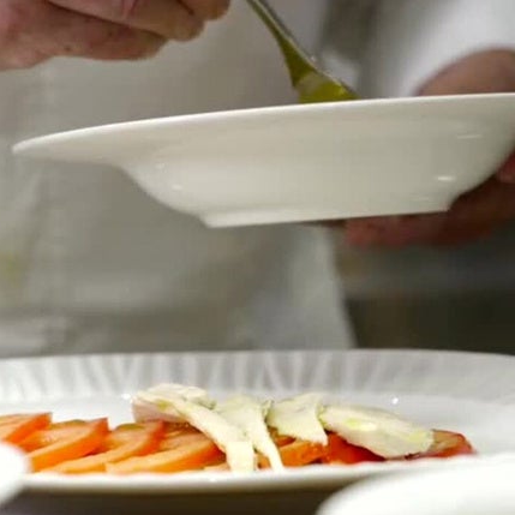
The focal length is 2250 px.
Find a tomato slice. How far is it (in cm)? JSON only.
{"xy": [117, 448], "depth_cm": 86.3}
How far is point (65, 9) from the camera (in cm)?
95.4
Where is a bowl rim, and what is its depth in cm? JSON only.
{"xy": [310, 111], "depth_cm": 80.8}
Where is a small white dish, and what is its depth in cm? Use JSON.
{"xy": [322, 155], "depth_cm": 86.1}
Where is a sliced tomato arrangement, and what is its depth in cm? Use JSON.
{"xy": [163, 445], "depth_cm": 86.6}
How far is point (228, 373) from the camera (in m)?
1.07
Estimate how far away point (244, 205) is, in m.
0.91
